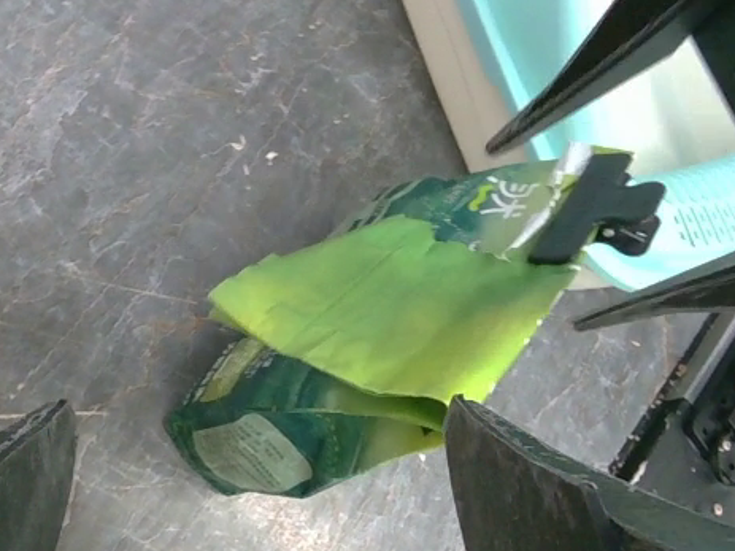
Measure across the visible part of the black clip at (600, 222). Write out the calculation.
Physical span ~ 4.3 cm
Opposite edges: (565, 198), (644, 252)
Span in the image = sqrt((644 - 565)**2 + (252 - 198)**2) = 96 px
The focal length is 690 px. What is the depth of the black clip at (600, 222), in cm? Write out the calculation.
Distance from the camera = focal length * physical span / span in the image = 690 * 4.3 / 96 = 30.9 cm
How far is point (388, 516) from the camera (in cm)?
45.6
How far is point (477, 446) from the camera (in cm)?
12.9
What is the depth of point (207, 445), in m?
0.363
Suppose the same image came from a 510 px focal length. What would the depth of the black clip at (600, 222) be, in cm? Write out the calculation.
Distance from the camera = focal length * physical span / span in the image = 510 * 4.3 / 96 = 22.8 cm
